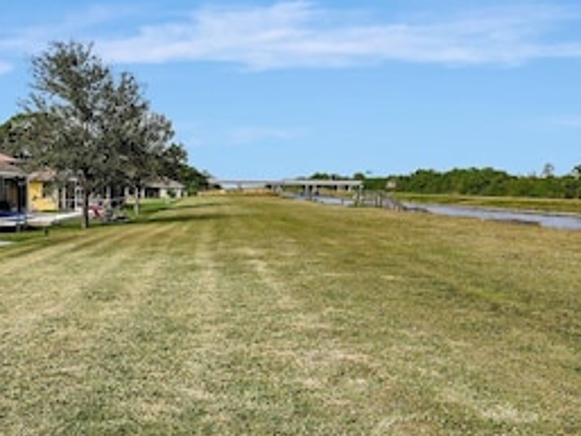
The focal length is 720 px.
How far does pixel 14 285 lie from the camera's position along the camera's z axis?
1151 cm

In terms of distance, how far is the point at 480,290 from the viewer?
12112 millimetres

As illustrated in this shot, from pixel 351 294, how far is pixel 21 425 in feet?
22.4

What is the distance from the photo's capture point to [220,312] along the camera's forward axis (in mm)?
9325

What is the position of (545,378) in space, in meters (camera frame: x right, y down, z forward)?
(2.17, 1.39, 6.64)

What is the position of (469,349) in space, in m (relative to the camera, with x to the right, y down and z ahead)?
(1.76, 1.32, 7.63)

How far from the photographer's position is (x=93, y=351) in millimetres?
6992

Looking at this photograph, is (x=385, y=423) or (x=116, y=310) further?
(x=116, y=310)

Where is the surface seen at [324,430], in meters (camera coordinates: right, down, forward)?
(0.20, 1.43, 4.96)

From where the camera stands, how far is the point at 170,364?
6.55 metres

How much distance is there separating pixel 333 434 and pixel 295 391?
0.99 m

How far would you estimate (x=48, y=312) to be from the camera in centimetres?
901

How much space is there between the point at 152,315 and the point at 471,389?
4.37 m

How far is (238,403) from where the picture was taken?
5470mm

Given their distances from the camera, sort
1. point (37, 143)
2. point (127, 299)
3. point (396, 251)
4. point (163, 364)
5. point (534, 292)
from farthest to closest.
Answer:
point (37, 143) > point (396, 251) > point (534, 292) > point (127, 299) > point (163, 364)

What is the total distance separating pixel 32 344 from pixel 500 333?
5.19 meters

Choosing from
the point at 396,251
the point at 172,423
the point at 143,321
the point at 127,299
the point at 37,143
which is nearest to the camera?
the point at 172,423

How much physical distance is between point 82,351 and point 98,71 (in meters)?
27.2

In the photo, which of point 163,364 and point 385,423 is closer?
point 385,423

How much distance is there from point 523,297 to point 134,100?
83.2 ft

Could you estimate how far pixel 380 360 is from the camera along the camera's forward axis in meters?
6.95

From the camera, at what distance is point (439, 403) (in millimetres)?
5686

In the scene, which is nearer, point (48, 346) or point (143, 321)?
point (48, 346)
